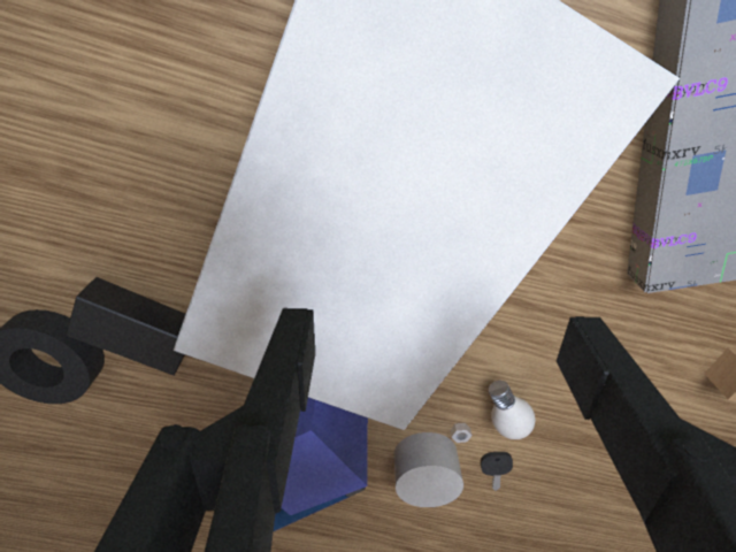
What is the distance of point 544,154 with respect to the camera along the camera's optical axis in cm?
17.3

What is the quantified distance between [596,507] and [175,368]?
35.9 centimetres

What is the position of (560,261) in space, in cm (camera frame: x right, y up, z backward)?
(11.1, 0.8, -25.9)

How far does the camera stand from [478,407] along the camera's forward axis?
12.60 inches

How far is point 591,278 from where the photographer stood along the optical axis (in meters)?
0.264

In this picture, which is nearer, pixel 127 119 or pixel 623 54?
pixel 623 54

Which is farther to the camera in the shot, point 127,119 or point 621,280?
point 621,280

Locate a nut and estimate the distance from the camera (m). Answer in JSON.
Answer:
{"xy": [460, 432], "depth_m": 0.333}

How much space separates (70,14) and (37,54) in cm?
2.6

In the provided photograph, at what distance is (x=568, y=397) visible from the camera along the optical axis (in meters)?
0.314

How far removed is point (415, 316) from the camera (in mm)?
213

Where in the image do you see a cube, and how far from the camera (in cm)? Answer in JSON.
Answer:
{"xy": [326, 457], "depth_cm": 25.9}

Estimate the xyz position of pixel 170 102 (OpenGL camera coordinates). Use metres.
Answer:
(-0.095, 0.083, -0.215)

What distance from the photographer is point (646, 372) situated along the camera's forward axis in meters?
0.302

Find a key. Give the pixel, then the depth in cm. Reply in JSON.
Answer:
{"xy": [496, 466], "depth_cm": 34.8}

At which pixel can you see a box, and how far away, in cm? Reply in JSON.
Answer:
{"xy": [409, 184], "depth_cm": 18.0}

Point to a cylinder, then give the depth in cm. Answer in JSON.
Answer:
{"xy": [427, 470], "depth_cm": 31.2}

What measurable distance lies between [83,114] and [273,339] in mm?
181

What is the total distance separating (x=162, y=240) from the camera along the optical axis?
0.253 metres

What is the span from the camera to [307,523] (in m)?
0.395

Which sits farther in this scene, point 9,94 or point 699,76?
point 9,94

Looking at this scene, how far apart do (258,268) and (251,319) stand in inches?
1.13

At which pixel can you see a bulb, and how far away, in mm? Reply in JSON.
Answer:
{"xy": [511, 412], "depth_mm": 291}
